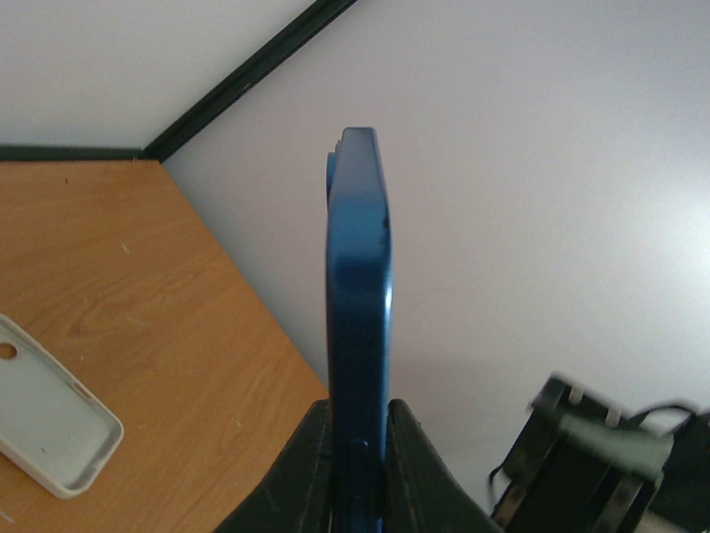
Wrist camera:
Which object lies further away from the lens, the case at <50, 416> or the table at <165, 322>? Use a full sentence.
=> Of the two, the case at <50, 416> and the table at <165, 322>, the farther is the table.
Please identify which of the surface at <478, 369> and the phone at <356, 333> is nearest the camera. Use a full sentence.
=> Weighing the surface at <478, 369> against the phone at <356, 333> for camera distance, the nearer is the phone at <356, 333>.
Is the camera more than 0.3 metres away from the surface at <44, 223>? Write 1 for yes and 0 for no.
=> 1
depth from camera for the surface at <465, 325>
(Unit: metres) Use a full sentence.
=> The z-distance from the camera to the surface at <465, 325> is 0.766 metres.
